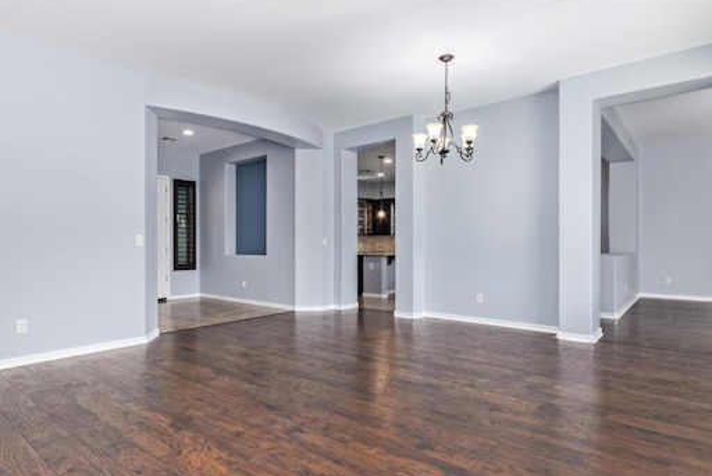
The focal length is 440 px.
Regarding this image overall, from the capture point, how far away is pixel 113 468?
1928mm

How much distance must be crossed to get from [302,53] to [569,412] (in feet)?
11.3

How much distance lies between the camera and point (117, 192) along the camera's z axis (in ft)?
13.6

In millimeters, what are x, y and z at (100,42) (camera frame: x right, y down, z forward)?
(-2168, -1655, 3619)

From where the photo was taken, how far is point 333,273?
6785 mm

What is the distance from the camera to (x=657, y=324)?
569 centimetres

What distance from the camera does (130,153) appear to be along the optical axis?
4.24m

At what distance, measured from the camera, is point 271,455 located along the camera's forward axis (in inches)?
83.0

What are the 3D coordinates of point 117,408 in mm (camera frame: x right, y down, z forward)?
(-1492, 1064, 2640)

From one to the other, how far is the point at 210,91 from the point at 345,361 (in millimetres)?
3292

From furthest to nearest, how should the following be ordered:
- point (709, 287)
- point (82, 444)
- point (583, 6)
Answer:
point (709, 287) → point (583, 6) → point (82, 444)

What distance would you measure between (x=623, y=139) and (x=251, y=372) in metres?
6.20

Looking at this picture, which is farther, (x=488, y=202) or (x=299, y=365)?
(x=488, y=202)

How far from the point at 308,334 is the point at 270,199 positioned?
2.94 metres

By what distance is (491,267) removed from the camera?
562 centimetres

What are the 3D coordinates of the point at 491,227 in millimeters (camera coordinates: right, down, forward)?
(1658, -125, 5629)

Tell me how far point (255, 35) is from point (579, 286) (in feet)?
12.8

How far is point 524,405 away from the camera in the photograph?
2859 mm

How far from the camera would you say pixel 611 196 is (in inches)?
323

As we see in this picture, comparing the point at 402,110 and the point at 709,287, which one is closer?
the point at 402,110

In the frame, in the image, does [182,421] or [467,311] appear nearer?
[182,421]

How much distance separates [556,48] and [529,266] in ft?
7.91

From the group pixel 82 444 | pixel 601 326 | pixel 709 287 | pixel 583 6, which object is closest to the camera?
pixel 82 444
